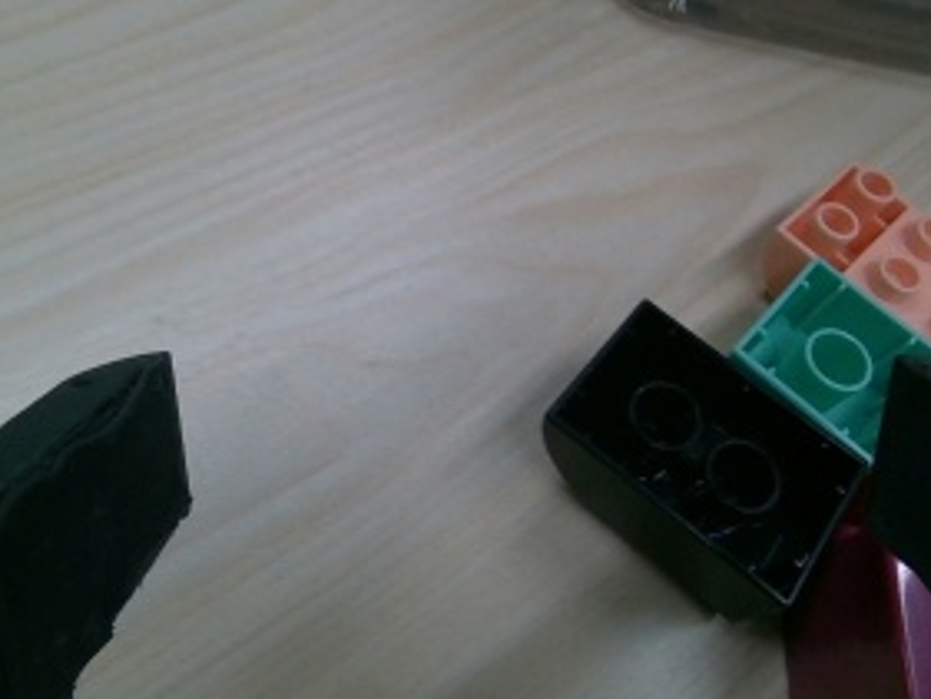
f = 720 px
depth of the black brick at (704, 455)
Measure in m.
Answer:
It's about 0.123 metres away.
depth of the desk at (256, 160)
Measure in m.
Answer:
It's about 0.167 metres away.
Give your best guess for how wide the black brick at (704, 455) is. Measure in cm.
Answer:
Best guess: 4.8 centimetres.
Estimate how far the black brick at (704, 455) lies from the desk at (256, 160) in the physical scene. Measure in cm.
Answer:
Around 11.7 centimetres.
